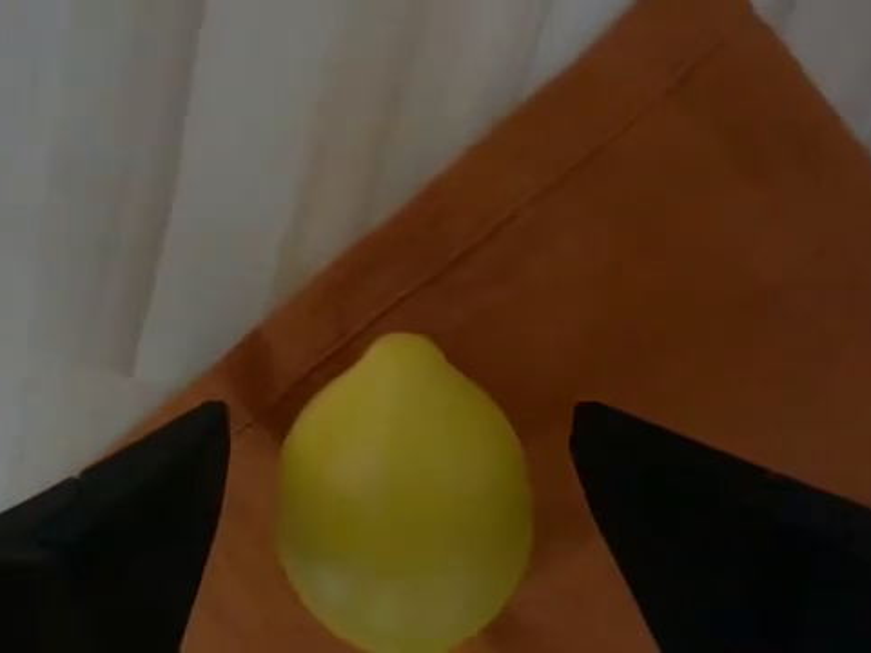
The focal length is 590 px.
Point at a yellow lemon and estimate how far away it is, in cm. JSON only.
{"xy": [405, 519], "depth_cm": 8.3}
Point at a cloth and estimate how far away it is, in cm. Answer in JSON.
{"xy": [655, 262], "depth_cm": 10.3}
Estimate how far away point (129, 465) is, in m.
0.08
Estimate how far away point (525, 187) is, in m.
0.10
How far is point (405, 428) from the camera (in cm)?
8.4
